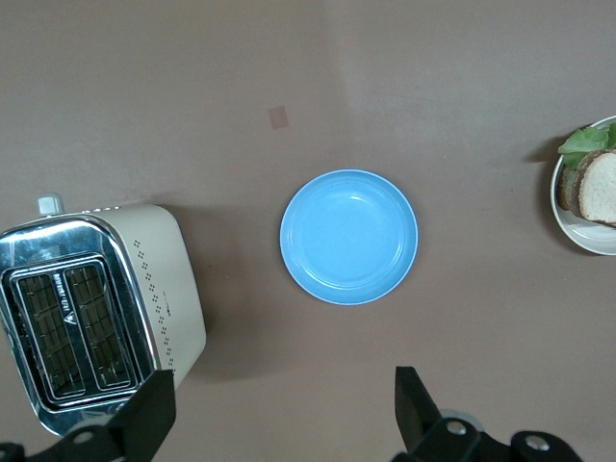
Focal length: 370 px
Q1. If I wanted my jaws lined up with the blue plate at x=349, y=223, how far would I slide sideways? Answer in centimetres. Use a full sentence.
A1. The lateral move that lines the hand up with the blue plate at x=349, y=223 is 6.7 centimetres right.

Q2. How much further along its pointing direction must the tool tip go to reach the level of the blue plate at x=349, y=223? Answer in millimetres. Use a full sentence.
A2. Along the gripper's pointing direction, the blue plate at x=349, y=223 lies ahead of the fingertips by 393 millimetres.

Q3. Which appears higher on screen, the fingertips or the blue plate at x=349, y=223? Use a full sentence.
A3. The blue plate at x=349, y=223 is higher in the image.

